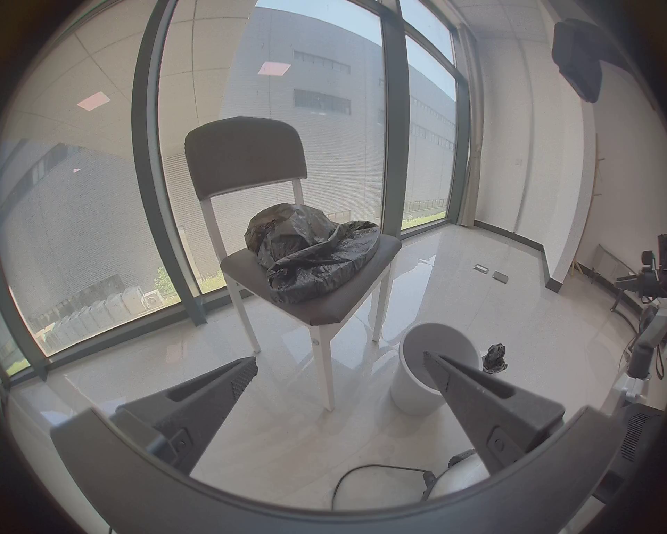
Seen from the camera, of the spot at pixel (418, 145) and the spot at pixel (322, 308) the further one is the spot at pixel (418, 145).
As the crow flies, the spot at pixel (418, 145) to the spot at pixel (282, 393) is two hundred eight centimetres.
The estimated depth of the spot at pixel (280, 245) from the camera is thirty-four centimetres.
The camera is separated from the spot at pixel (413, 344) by forty-nine centimetres.
